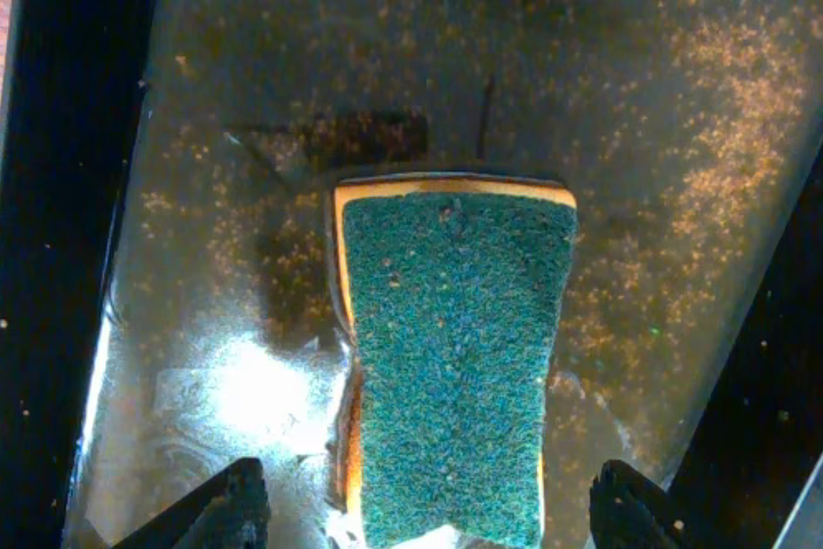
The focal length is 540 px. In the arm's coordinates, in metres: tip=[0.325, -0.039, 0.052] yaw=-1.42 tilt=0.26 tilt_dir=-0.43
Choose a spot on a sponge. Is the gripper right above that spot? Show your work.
Sponge: at (453, 247)
Where the gripper would land: (408, 412)
Error right in the image ≈ 0.010 m
Error up in the image ≈ 0.039 m
Image right, in the arm's axes = (cos(yaw), sin(yaw)) = (cos(-1.42), sin(-1.42)) = (0.150, -0.989)
Image up, in the arm's axes = (-sin(yaw), cos(yaw)) = (0.989, 0.150)
Move = error right × image right + error up × image up = 0.010 × (0.150, -0.989) + 0.039 × (0.989, 0.150) = (0.040, -0.004) m
Goal = tip + move = (0.325, -0.039) + (0.040, -0.004) = (0.365, -0.043) m
Distance to move = √(0.040² + (-0.004)²) = 0.040 m
Lined up (within 0.02 m)? 0.040 ≥ 0.02, so no
